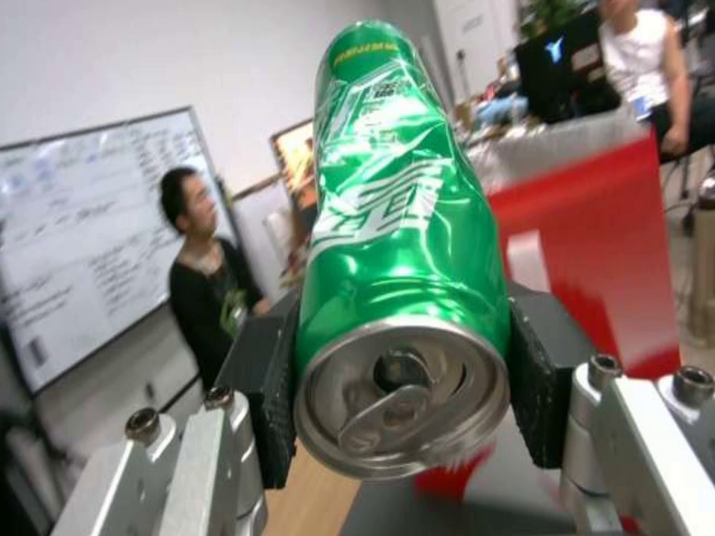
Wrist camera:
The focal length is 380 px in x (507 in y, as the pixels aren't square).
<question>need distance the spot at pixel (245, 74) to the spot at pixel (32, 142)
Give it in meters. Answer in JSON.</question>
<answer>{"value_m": 1.8}</answer>
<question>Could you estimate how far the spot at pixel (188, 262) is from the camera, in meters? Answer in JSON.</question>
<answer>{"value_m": 1.8}</answer>
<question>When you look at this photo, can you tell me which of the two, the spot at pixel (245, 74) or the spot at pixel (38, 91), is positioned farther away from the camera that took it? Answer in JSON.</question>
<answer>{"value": "spot at pixel (245, 74)"}</answer>
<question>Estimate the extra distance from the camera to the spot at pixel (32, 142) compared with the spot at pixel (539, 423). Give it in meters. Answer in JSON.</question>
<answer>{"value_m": 1.9}</answer>
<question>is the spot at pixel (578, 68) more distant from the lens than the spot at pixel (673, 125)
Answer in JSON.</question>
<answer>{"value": false}</answer>
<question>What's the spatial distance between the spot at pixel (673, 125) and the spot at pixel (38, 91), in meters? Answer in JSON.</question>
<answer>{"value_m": 3.5}</answer>
